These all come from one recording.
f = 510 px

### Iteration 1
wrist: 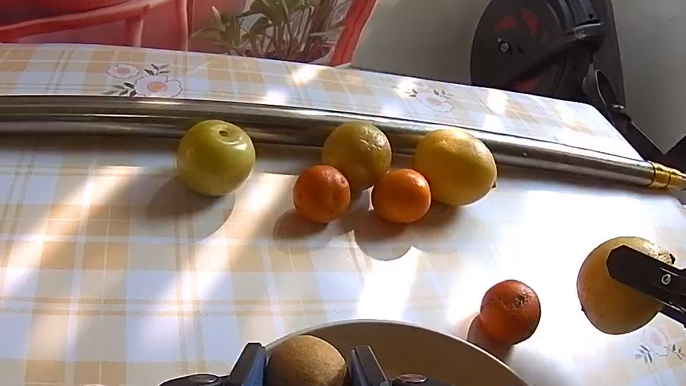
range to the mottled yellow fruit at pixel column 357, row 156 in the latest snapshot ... 319 millimetres

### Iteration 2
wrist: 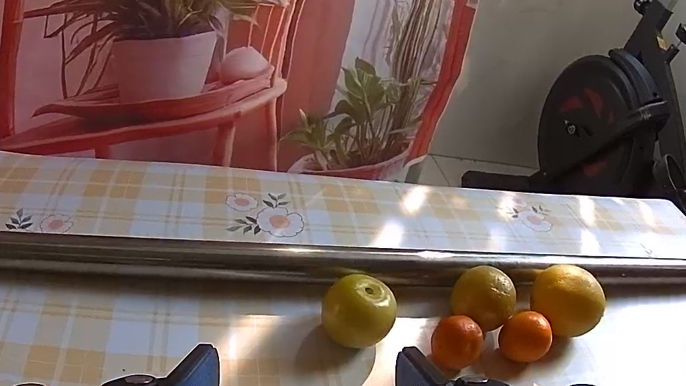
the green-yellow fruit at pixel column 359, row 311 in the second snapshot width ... 46 millimetres
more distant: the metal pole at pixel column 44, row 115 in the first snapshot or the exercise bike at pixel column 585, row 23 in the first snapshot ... the exercise bike
